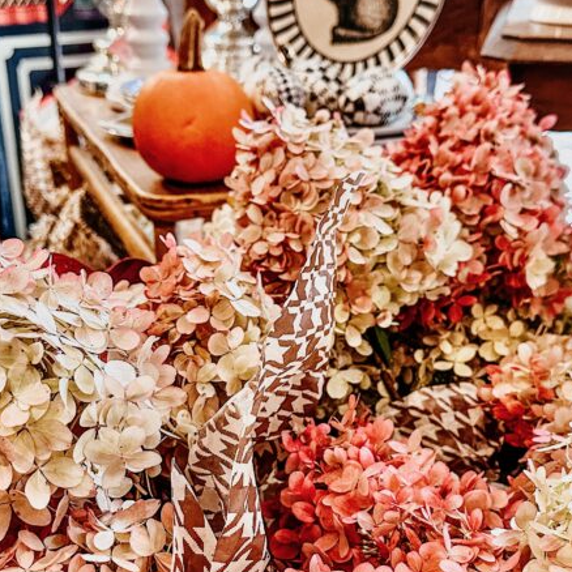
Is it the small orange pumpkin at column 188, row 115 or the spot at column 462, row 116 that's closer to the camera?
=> The spot at column 462, row 116
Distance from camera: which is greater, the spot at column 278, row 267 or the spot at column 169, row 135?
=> The spot at column 169, row 135
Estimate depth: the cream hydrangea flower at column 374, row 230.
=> 26.9 inches
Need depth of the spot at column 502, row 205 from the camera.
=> 28.9 inches
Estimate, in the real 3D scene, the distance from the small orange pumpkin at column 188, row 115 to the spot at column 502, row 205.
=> 16.6 inches
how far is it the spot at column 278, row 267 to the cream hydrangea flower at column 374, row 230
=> 2.3 inches
